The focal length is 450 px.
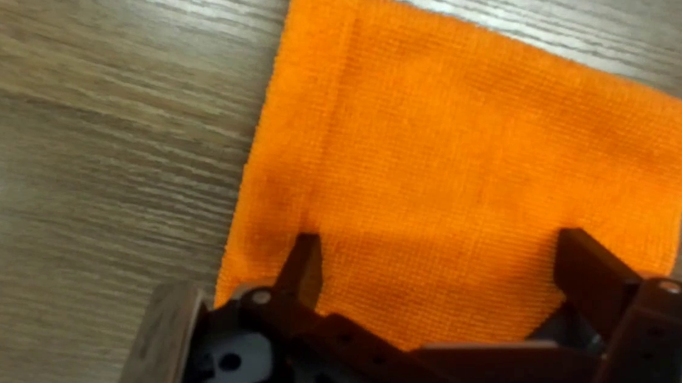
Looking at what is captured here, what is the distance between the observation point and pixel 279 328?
0.102 meters

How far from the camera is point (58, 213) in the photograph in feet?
0.531

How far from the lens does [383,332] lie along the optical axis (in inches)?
6.34

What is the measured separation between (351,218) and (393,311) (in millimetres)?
37

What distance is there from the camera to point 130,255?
0.542ft

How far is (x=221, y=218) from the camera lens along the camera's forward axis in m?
0.165

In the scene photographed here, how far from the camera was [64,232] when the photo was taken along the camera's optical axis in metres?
0.163

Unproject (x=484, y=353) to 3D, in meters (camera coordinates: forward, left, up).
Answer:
(0.093, -0.031, -0.035)

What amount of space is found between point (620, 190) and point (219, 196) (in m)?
0.147

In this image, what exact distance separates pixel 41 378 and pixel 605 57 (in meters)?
0.242

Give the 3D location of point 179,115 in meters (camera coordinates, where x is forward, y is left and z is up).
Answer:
(0.159, 0.056, 0.027)

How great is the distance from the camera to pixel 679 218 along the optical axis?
0.530ft

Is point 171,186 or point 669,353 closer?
point 669,353

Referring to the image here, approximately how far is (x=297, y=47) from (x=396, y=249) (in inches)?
3.02

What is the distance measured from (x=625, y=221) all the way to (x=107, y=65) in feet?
0.631

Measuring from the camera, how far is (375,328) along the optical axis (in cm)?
16.1

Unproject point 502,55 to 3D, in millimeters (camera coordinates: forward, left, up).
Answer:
(149, -55, 46)

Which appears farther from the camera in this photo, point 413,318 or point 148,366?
point 413,318

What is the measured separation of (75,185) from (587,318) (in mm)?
178

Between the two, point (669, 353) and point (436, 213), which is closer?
point (669, 353)

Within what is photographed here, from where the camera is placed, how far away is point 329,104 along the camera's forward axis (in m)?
0.151
